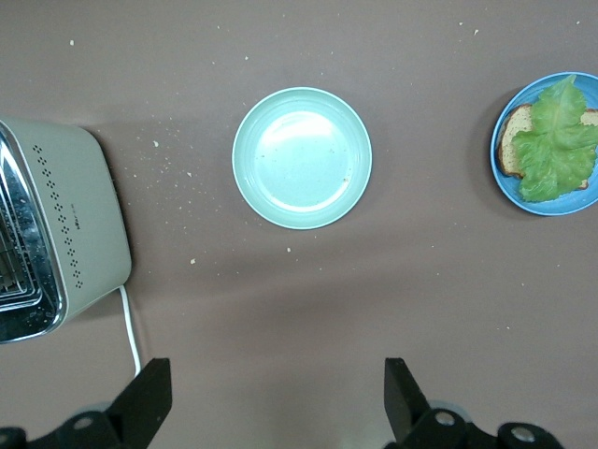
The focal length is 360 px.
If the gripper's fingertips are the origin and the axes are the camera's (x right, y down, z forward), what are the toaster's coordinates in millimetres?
(-255, -33, 240)
